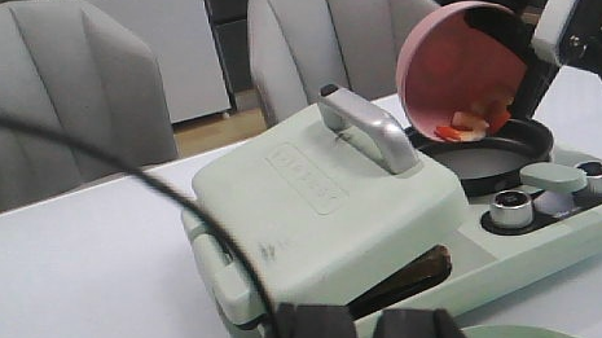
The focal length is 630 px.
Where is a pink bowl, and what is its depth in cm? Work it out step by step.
Position in the image: (452, 67)
Endpoints: (430, 15), (482, 103)
Size in pixels = sqrt((482 - 430)^2 + (103 - 15)^2) = 102 px
Actual size ≈ 9.9 cm
Depth = focal length * actual size / size in pixels = 630 * 9.9 / 102 = 61.1 cm
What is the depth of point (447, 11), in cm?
56.5
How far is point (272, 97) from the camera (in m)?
1.328
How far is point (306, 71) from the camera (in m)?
1.430
